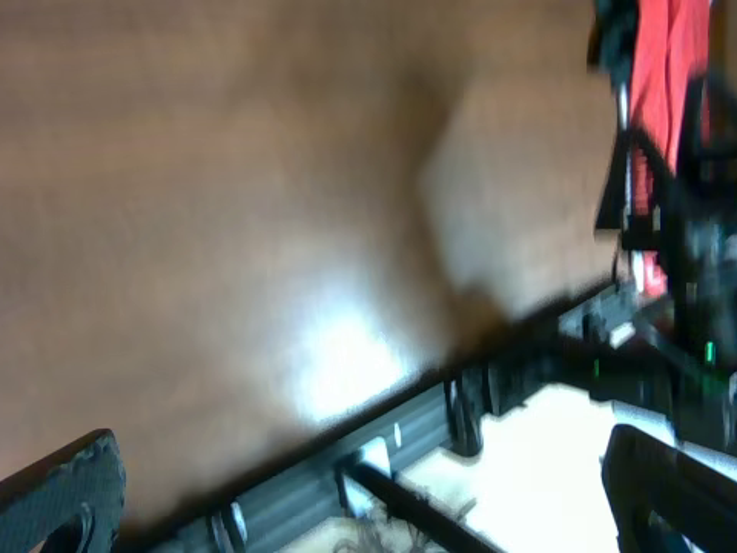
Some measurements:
Can you estimate how far the spot at pixel <91, 426> is from the dark rail seen at <292, 498>? Report lengths in mm.
162 mm.
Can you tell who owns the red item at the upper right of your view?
No, I can't tell who owns it from a photo.
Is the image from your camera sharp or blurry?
It is blurry, with most edges looking soft or smeared.
What is the depth value of the spot at pixel <91, 426>? Report lengths in mm.
311 mm.
The spot at pixel <224, 59>: less than 200 mm from camera? Reply YES or NO.
NO.
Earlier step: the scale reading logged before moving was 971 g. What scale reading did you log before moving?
The scale reading I logged was 971 g.
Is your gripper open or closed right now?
It looks open.
How far away from the viewer does the dark rail seen at <292, 498> sit? Report lengths in mm.
393 mm.
